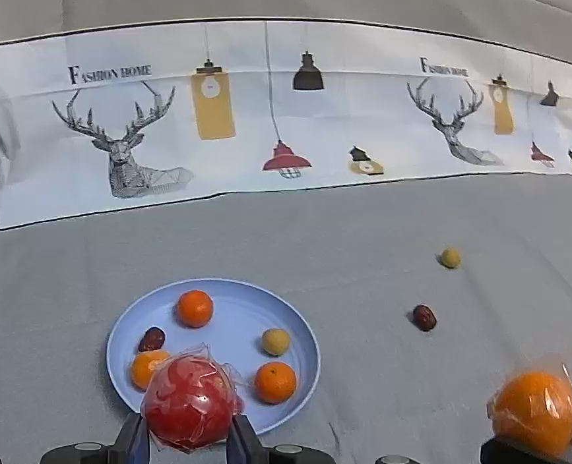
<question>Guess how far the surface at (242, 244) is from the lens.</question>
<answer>approx. 61.7 centimetres</answer>
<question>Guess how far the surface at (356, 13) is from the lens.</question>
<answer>approx. 80.2 centimetres</answer>
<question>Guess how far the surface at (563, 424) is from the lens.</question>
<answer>approx. 16.1 centimetres</answer>
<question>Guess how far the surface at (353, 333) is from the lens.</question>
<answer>approx. 51.5 centimetres</answer>
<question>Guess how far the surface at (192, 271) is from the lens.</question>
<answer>approx. 56.3 centimetres</answer>
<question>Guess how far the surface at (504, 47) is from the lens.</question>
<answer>approx. 92.1 centimetres</answer>
